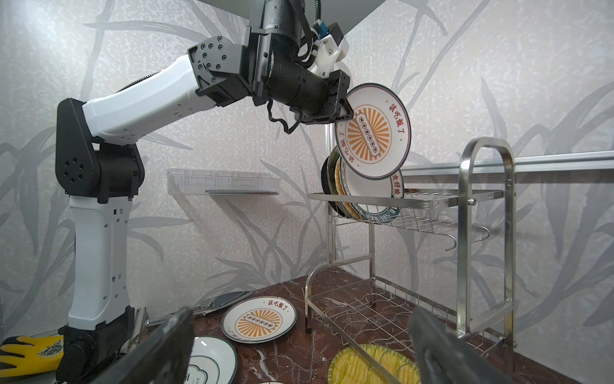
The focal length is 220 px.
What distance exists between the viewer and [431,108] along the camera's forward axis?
640 millimetres

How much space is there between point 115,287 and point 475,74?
0.89 metres

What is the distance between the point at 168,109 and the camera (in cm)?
31.4

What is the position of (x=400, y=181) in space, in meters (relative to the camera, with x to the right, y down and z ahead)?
(0.256, -0.029, 0.546)

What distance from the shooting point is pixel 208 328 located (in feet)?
1.87

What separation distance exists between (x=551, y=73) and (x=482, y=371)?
0.66m

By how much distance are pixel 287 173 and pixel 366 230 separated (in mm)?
395

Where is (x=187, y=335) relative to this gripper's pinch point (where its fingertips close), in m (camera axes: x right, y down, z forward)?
(-0.044, 0.003, -0.006)

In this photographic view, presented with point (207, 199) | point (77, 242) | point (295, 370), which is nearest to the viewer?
point (77, 242)

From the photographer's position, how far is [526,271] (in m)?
0.48

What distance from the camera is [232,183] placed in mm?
723

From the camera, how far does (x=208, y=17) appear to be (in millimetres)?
754

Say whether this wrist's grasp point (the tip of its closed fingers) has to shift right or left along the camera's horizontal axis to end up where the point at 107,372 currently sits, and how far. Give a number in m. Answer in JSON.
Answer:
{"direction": "left", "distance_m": 0.054}

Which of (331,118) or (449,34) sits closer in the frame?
(331,118)

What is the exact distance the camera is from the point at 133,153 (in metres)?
0.38

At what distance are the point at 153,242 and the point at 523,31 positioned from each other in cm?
108.7

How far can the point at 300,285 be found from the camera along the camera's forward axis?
799 millimetres

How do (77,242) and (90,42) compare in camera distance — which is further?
(90,42)

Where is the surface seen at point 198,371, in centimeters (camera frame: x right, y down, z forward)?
(-20.3, 33.4, 43.5)

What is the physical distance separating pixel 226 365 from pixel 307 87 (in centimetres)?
50.8

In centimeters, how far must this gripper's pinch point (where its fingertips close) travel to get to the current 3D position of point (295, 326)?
55.3

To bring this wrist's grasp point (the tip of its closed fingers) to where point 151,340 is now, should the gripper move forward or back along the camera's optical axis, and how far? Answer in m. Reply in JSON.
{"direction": "back", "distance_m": 0.020}

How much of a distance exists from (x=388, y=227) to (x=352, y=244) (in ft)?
0.65

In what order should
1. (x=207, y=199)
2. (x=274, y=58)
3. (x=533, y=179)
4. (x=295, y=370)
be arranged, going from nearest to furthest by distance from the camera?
1. (x=274, y=58)
2. (x=295, y=370)
3. (x=533, y=179)
4. (x=207, y=199)

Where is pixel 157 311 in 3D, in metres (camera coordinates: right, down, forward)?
(-0.456, 0.354, 0.696)

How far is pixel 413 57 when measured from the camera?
68.0cm

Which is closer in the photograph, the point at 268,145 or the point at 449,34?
the point at 449,34
